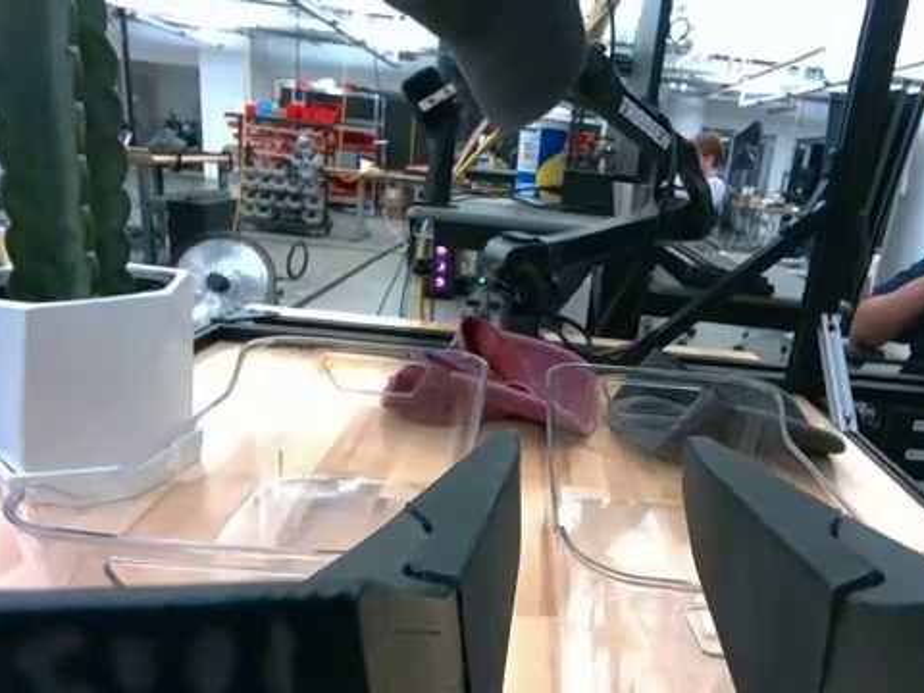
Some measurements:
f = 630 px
the green cactus at 41,37 relative to the jaws, all three axes please
No need to be exact. Spell it out. Answer: thirty-one centimetres to the left, then eleven centimetres up, then thirty centimetres forward
